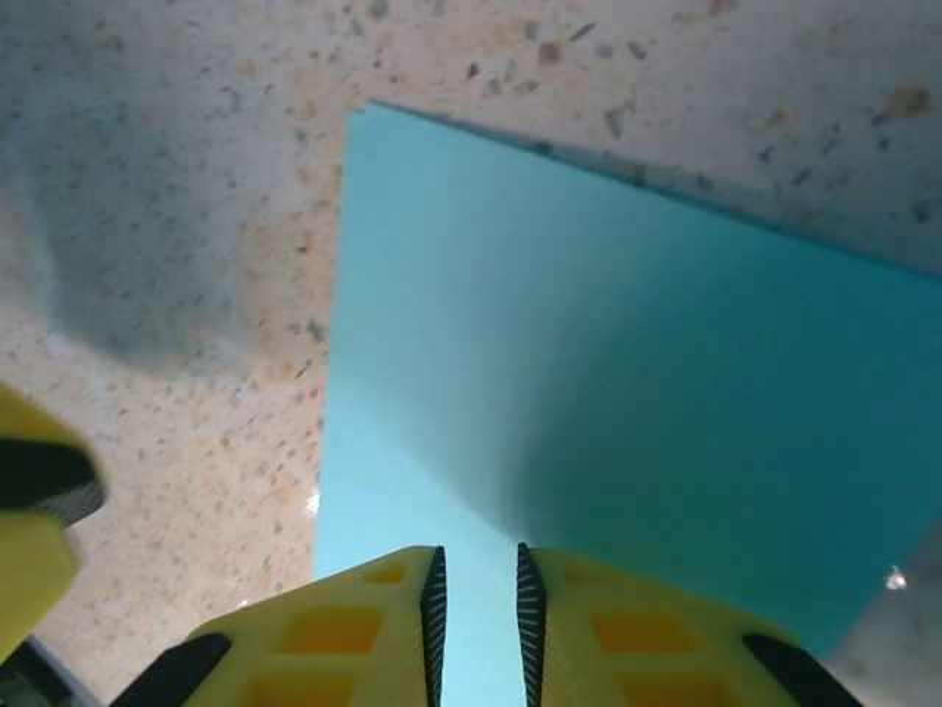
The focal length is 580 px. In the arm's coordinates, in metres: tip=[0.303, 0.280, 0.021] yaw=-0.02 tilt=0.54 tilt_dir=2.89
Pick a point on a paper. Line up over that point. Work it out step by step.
Paper: pixel (618, 399)
Going straight down, the gripper lands at: (520, 526)
Gap right in the picture ~ 0.016 m
Gap up in the picture ~ 0.029 m
Picture right, in the arm's axes = (cos(yaw), sin(yaw)) = (cos(-0.02), sin(-0.02)) = (1.000, -0.020)
Picture up, in the arm's axes = (-sin(yaw), cos(yaw)) = (0.020, 1.000)
Move = gap right * picture right + gap up * picture up = 0.016 * (1.000, -0.020) + 0.029 * (0.020, 1.000) = (0.017, 0.029) m
Goal = tip + move = (0.303, 0.280) + (0.017, 0.029) = (0.320, 0.309) m
Length of the move = sqrt(0.017**2 + 0.029**2) = 0.034 m
Already lined up (within 0.02 m)? 0.034 >= 0.02, so no
